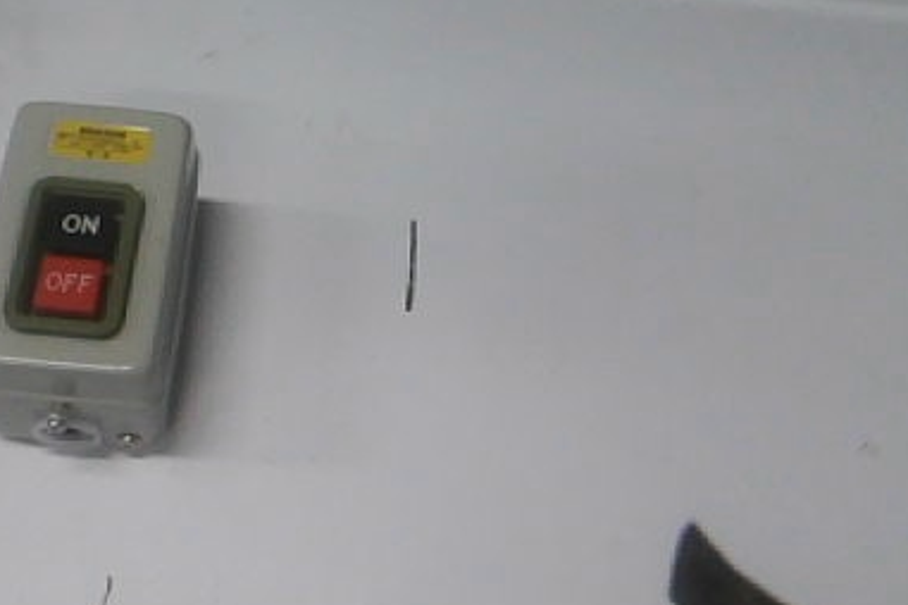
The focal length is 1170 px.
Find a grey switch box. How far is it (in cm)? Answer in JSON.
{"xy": [79, 291], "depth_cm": 32.8}
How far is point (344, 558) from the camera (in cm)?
34.9
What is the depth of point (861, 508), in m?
0.366
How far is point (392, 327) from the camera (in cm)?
39.0
